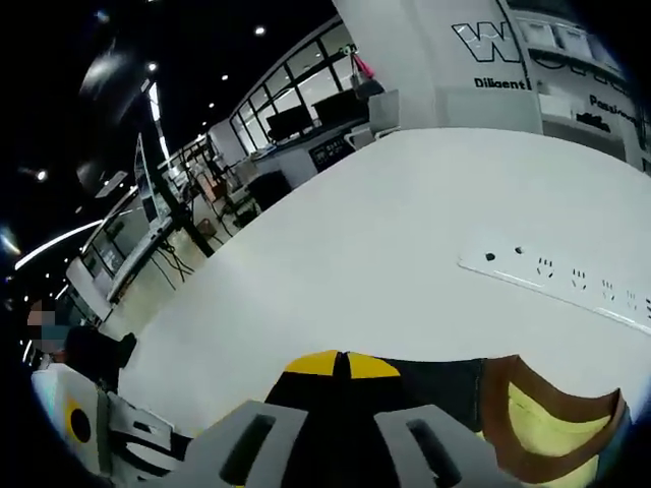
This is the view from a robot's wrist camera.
<question>If I'm looking through this camera, how far away is the spot at pixel (435, 382)?
[1] 0.06 m
[2] 0.11 m</question>
<answer>2</answer>
<question>The spot at pixel (482, 255) is how far from the camera?
[1] 0.05 m
[2] 0.09 m
[3] 0.17 m
[4] 0.33 m</question>
<answer>3</answer>
<question>how far the spot at pixel (359, 77) from the spot at pixel (435, 382)
[1] 1.74 m
[2] 5.08 m
[3] 2.49 m
[4] 3.55 m</question>
<answer>3</answer>
<question>Depth to the spot at pixel (214, 265), please.
[1] 0.13 m
[2] 0.27 m
[3] 0.39 m
[4] 0.19 m</question>
<answer>3</answer>
<question>When you look at this picture and think about how far things are from the camera, which would you say is nearer, the spot at pixel (359, 77) or the spot at pixel (303, 190)?
[1] the spot at pixel (359, 77)
[2] the spot at pixel (303, 190)</question>
<answer>2</answer>
